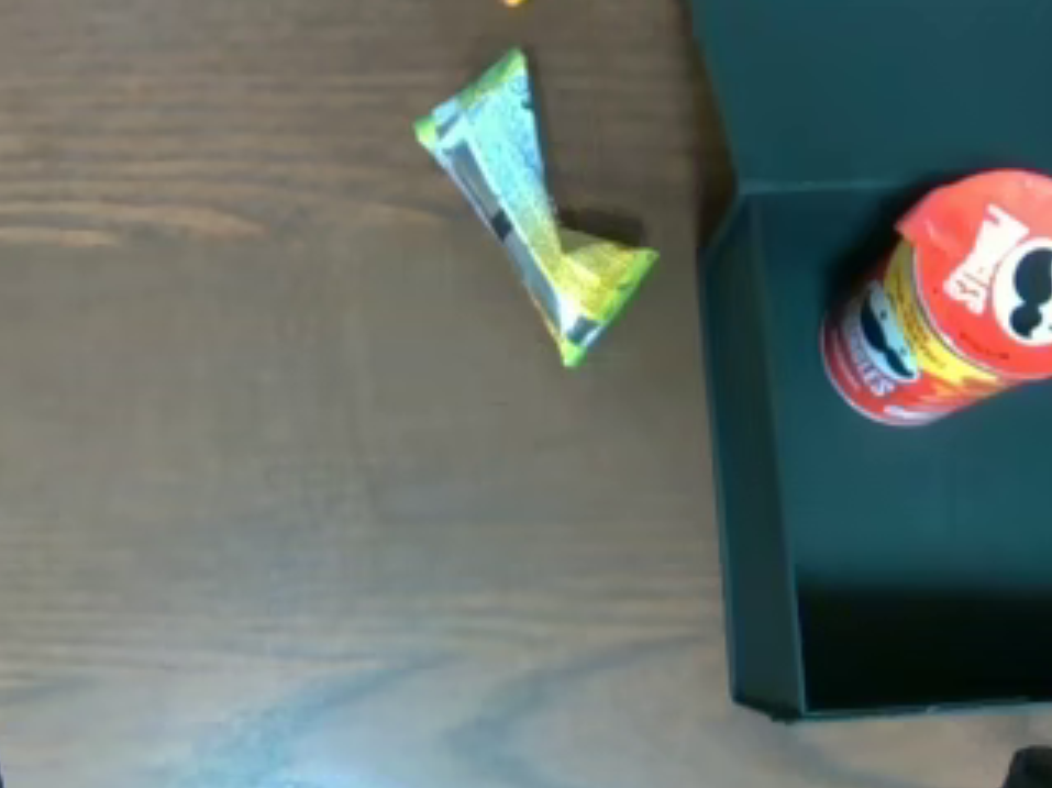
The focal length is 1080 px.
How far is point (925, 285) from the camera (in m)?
0.35
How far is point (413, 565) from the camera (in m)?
0.43
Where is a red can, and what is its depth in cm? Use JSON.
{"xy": [967, 321], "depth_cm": 34.6}
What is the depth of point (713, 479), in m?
0.44
